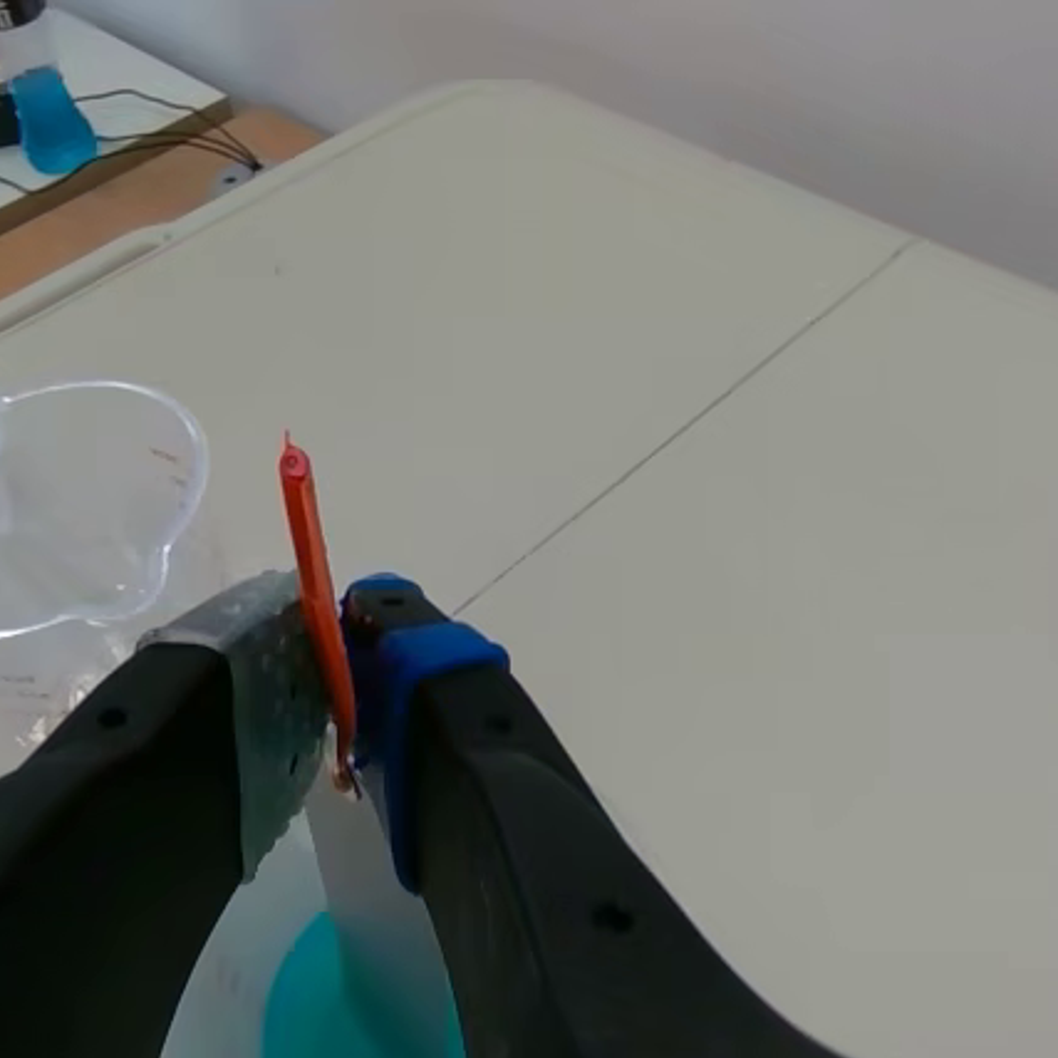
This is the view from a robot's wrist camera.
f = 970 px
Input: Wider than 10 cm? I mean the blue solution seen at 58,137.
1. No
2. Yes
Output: 1. No
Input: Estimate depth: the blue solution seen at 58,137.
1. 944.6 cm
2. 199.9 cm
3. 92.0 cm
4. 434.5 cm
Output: 3. 92.0 cm
